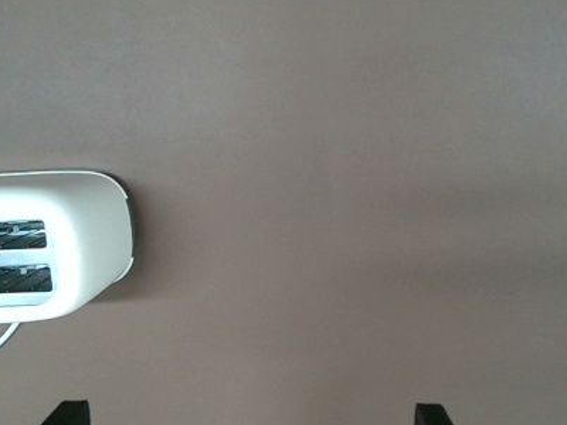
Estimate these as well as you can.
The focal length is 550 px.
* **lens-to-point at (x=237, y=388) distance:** 686 millimeters
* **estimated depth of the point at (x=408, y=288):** 659 millimeters
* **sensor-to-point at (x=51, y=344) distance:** 685 millimeters
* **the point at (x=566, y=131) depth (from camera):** 625 millimeters
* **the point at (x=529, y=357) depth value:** 667 millimeters
